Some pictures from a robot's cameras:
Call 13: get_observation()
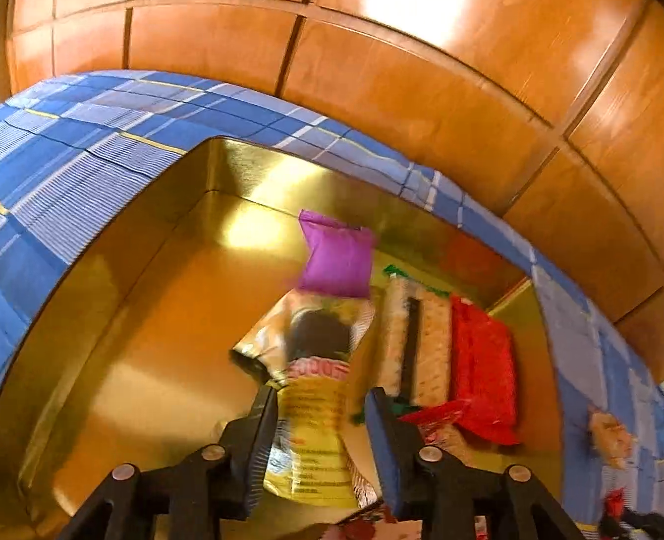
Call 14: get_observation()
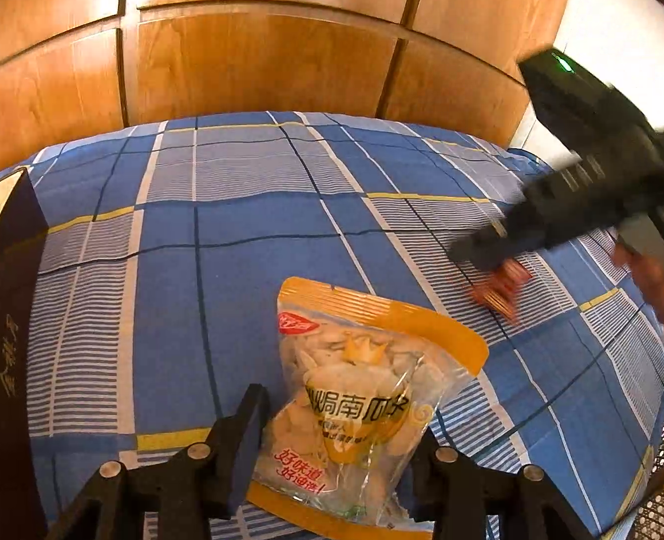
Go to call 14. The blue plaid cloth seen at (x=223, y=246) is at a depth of 17.4 cm.
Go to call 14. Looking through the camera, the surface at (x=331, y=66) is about 37.6 cm away.
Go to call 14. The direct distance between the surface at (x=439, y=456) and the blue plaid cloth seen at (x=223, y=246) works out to 15.6 cm.
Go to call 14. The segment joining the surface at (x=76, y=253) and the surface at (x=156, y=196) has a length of 7.4 cm.
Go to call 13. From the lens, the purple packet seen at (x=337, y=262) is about 17.8 cm away.
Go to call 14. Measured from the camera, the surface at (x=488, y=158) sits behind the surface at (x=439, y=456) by 37.5 cm.
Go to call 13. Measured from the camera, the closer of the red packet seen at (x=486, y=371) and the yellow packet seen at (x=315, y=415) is the yellow packet.
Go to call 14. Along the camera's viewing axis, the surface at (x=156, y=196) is 19.6 cm out.
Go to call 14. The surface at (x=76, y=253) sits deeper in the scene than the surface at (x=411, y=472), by 7.8 cm.
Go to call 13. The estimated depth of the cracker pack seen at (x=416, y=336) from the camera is 17.8 cm.
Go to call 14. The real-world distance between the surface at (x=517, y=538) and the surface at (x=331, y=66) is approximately 49.6 cm.
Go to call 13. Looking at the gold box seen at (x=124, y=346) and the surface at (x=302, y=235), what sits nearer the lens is the gold box seen at (x=124, y=346).
